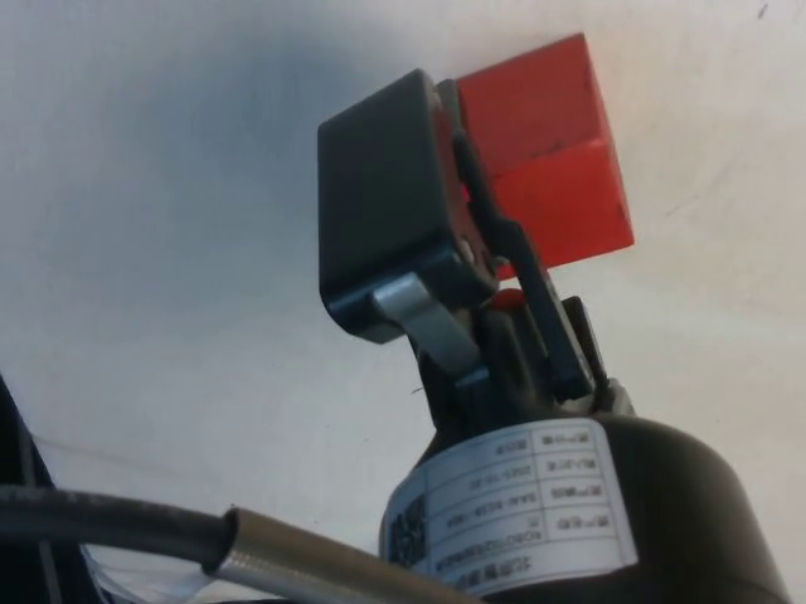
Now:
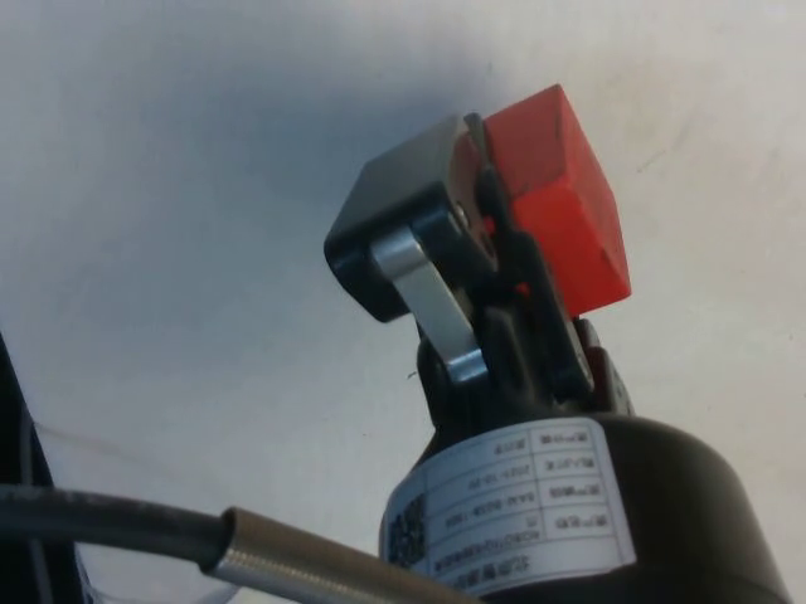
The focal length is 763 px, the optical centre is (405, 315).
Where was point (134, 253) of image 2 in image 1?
[128, 293]
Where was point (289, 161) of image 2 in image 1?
[291, 213]
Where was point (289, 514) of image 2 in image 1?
[291, 507]
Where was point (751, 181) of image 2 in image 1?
[780, 233]
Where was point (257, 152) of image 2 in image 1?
[258, 205]
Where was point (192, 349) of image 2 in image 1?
[191, 374]
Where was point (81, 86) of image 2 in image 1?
[65, 143]
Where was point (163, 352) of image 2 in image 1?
[161, 377]
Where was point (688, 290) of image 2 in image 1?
[705, 326]
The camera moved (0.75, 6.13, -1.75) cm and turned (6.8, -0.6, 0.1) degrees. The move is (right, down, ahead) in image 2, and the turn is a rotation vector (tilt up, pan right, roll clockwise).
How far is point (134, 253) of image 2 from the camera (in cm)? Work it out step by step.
Same point in image 1: (128, 293)
Lens distortion: small
Corrected for the turn = (128, 293) rotated by (-6.8, 0.6, -0.1) degrees = (136, 384)
Disparity in y = 384 − 253 = 131 px
Pixels from centre = 384 − 315 = 69 px
Depth = (focal length × move down − pixels from centre × move ahead) ÷ disparity = (763 × 6.13 − 69 × (-1.75)) ÷ 131 = (4677.19 − (-120.75)) ÷ 131 = 4797.94 ÷ 131 = 36.6 cm
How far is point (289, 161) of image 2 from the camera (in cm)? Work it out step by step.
Same point in image 1: (291, 213)
Lens distortion: small
Corrected for the turn = (291, 213) rotated by (-6.8, 0.6, -0.1) degrees = (300, 304)
Disparity in y = 304 − 161 = 143 px
Pixels from centre = 304 − 315 = -11 px
Depth = (focal length × move down − pixels from centre × move ahead) ÷ disparity = (763 × 6.13 − (-11) × (-1.75)) ÷ 143 = (4677.19 − 19.25) ÷ 143 = 4657.94 ÷ 143 = 32.6 cm
